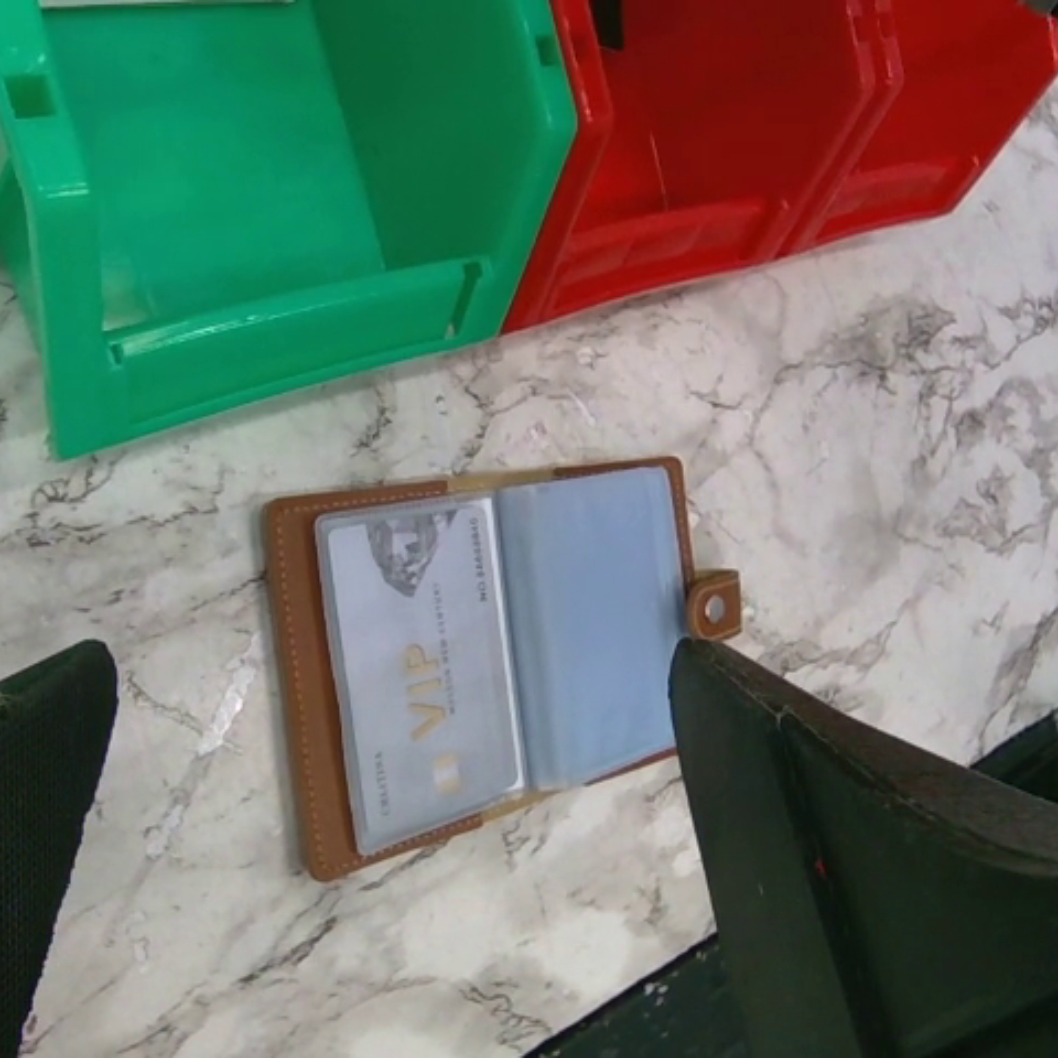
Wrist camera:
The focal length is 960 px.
> If you stood in front of the camera looking at it, would the card holder at (296, 560) be on your left?
no
> Moving sideways at a steady speed, the green plastic bin at (252, 181) would exit the picture quickest by heading which way, right or left?
left
